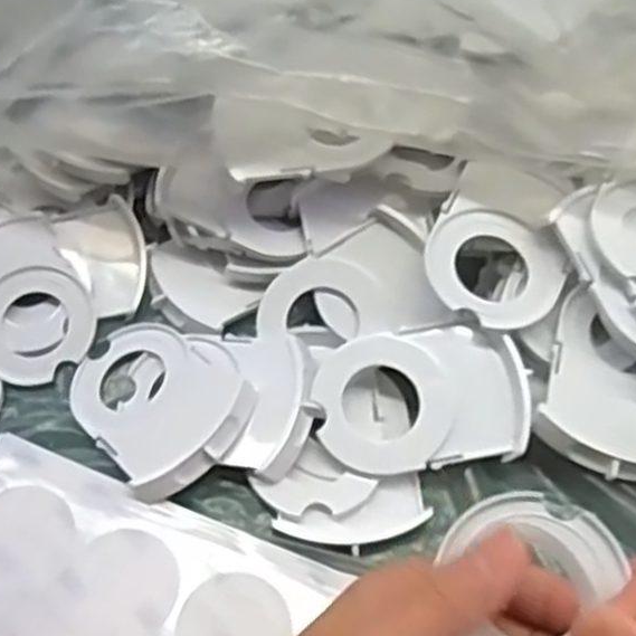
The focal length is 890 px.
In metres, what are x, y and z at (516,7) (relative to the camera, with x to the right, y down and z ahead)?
(0.080, -0.126, 0.364)

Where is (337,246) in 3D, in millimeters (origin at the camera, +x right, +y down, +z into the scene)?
(7, -30, 374)

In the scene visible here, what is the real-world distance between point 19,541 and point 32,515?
0.034 ft

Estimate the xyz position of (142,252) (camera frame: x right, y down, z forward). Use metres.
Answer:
(-0.080, -0.030, 0.392)

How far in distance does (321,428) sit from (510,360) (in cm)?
7.6

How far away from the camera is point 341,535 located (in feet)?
1.08

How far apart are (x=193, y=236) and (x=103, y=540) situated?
135 mm

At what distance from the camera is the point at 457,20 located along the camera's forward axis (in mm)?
374

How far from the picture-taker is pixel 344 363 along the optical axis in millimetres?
351

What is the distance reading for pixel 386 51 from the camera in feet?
1.28

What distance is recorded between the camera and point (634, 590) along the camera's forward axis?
0.25 metres

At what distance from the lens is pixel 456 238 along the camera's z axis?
0.35 m

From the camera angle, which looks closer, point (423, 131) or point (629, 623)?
point (629, 623)

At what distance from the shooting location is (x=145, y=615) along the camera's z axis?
0.31 metres

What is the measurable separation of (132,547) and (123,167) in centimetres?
16.9

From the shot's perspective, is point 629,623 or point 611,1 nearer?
point 629,623

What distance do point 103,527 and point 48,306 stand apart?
110mm

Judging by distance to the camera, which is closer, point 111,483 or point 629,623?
point 629,623

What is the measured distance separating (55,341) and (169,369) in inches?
2.23

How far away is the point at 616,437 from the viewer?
331 mm

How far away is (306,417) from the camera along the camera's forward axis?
1.133ft
